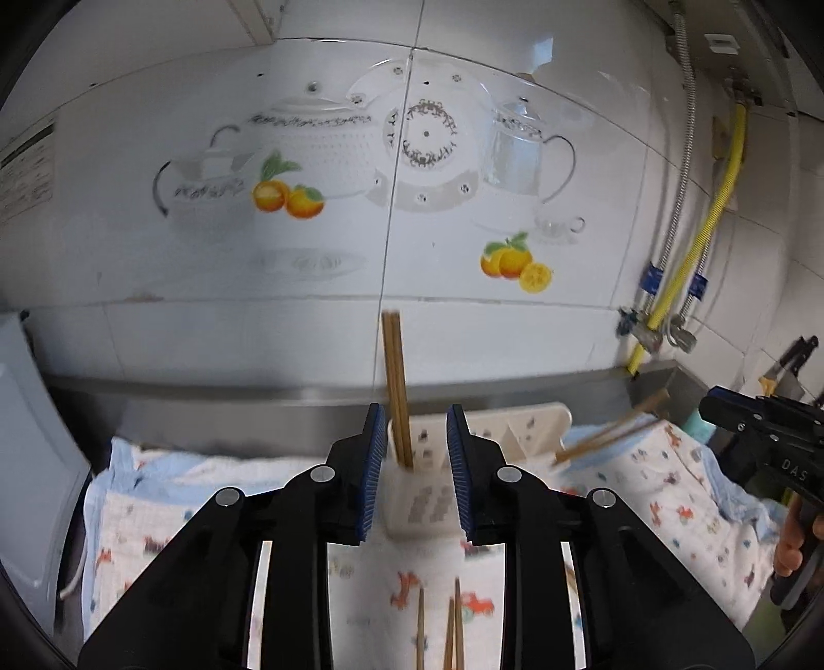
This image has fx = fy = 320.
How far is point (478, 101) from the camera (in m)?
0.235
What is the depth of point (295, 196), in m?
0.245
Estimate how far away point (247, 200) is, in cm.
23.4
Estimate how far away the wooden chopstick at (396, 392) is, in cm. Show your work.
True size ≈ 12.6 cm
Endpoints: (389, 311), (403, 466)
Size in pixels = sqrt((403 - 389)^2 + (466 - 311)^2) = 156 px
Depth = focal length * true size / size in pixels = 320 * 12.6 / 156 = 25.8 cm
